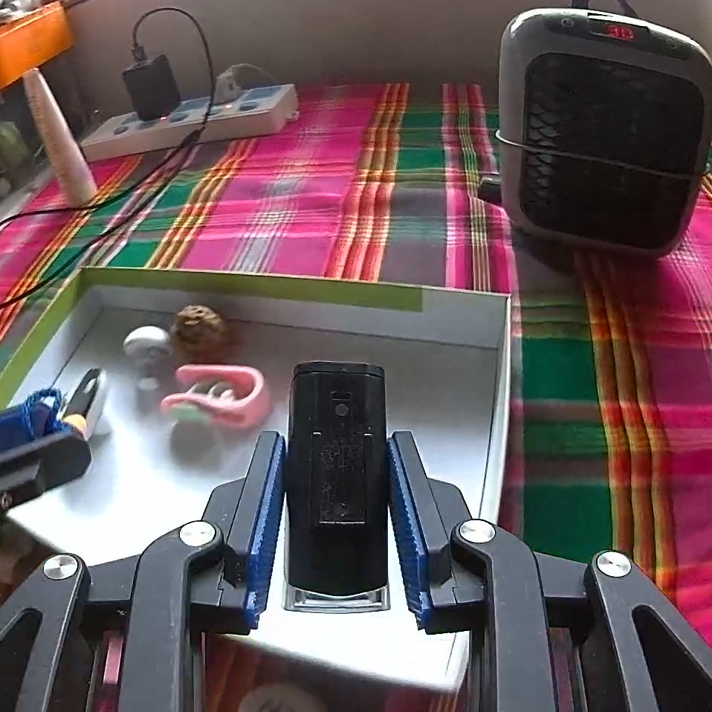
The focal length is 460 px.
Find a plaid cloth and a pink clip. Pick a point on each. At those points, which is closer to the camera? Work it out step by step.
Plaid cloth: at (695, 424), depth ≈ 15.5 cm
Pink clip: at (232, 397), depth ≈ 19.1 cm
Compare the depths: 15.5 < 19.1
Answer: plaid cloth
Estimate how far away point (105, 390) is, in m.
0.205
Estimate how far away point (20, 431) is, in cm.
14.5
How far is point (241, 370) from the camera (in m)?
0.196
